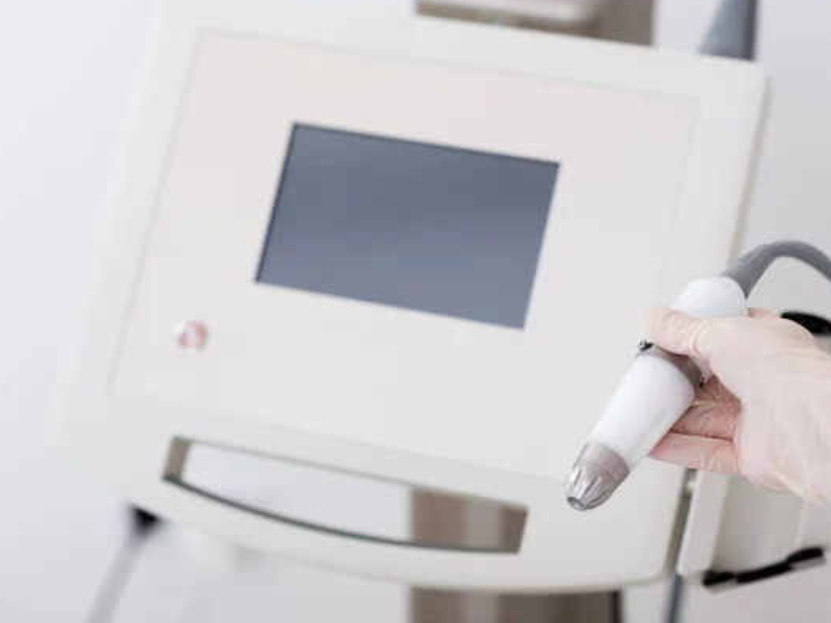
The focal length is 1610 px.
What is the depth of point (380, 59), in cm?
107.8
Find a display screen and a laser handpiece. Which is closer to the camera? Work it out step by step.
Display screen: at (409, 226), depth ≈ 105.1 cm
Laser handpiece: at (683, 376), depth ≈ 87.6 cm
Comparison: 87.6 < 105.1
Closer: laser handpiece
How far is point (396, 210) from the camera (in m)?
1.06
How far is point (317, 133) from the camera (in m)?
1.08
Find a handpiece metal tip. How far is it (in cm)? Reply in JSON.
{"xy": [595, 477], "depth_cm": 82.0}
